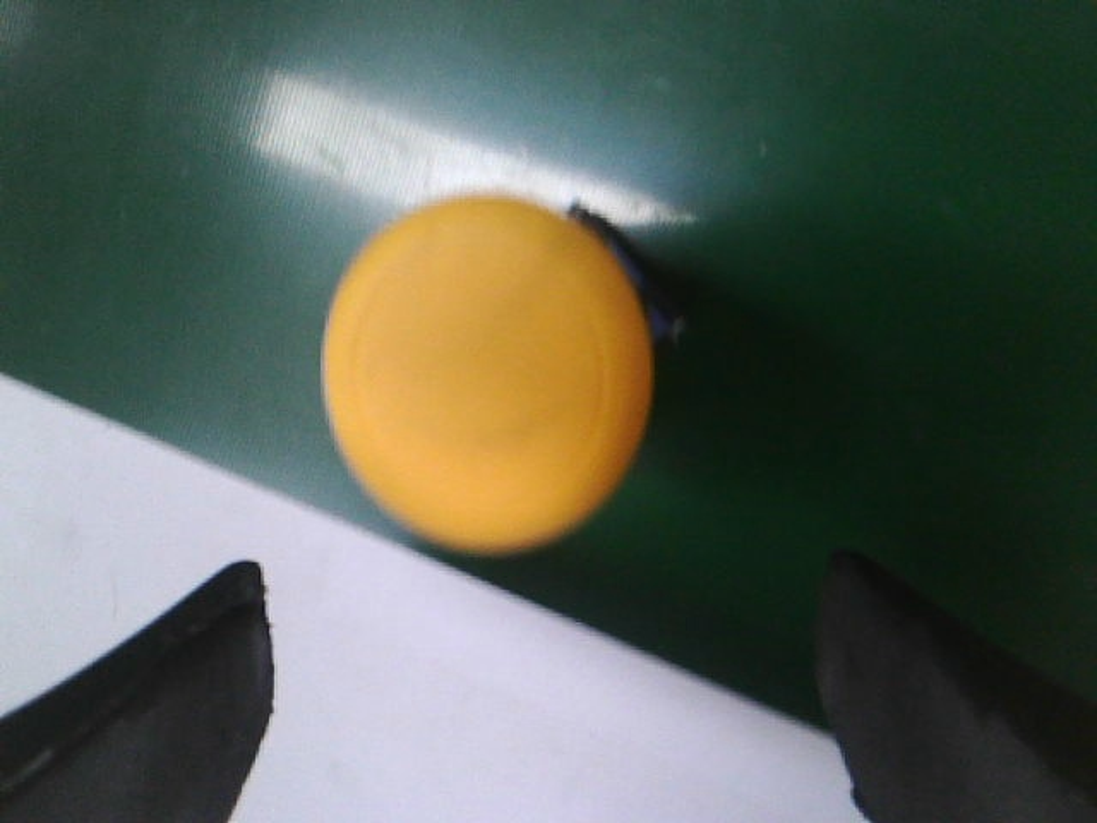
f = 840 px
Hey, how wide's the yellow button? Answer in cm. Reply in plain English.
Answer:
Maybe 4.1 centimeters.
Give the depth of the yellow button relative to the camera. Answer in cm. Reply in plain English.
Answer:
10.1 centimeters.
